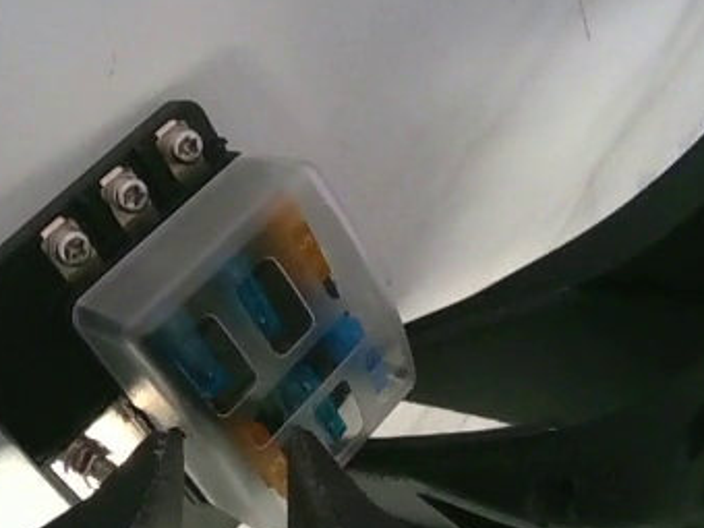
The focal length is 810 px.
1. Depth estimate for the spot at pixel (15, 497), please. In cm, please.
14.6 cm
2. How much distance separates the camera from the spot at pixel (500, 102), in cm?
23.7 cm
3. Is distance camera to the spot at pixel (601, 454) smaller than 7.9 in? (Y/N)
Y
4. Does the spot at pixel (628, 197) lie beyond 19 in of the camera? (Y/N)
N
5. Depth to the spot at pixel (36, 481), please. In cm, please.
14.9 cm
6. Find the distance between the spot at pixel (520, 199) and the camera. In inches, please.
9.9 in
